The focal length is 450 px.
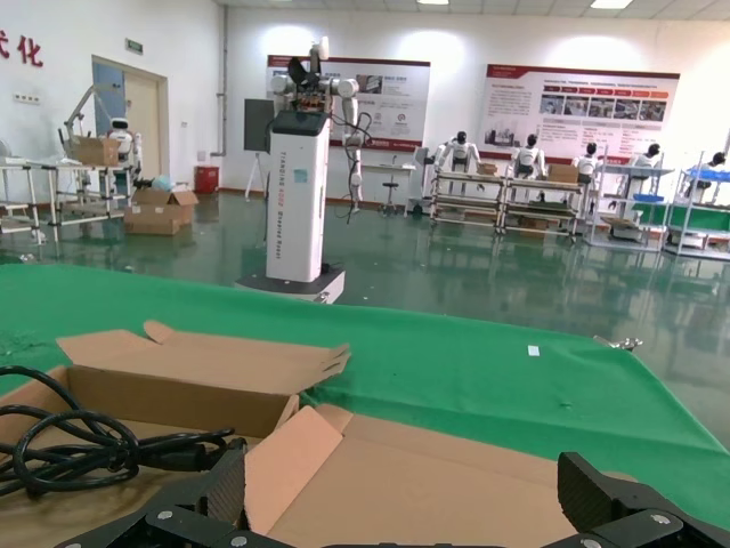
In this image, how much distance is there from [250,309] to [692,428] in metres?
0.657

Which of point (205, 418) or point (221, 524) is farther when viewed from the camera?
point (205, 418)

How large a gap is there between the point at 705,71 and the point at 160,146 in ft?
23.857

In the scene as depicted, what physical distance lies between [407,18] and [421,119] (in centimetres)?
136.5

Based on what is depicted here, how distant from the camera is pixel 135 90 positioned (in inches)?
222.94

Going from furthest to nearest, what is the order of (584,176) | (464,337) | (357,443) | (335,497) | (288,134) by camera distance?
1. (584,176)
2. (288,134)
3. (464,337)
4. (357,443)
5. (335,497)

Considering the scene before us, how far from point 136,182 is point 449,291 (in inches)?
147.77

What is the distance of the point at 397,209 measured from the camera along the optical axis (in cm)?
661.8

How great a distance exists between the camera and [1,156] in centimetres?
400.0

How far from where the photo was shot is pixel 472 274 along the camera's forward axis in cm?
404.3

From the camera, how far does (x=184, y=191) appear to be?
5.079m

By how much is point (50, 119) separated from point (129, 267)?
8.054ft

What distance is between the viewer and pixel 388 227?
18.489ft

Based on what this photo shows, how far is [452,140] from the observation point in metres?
6.222

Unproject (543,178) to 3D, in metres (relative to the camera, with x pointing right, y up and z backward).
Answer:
(2.302, 1.281, -5.825)

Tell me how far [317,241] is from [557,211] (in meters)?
4.237

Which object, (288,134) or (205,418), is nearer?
(205,418)

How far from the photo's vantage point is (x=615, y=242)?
18.236ft

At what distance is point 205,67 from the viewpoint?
6579 millimetres

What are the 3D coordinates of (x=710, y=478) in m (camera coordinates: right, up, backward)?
(0.335, -0.198, -0.433)

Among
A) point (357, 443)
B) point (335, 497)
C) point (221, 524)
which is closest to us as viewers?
point (221, 524)

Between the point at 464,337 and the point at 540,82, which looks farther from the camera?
the point at 540,82

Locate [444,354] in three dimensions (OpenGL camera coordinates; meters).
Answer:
(0.114, -0.116, -0.666)
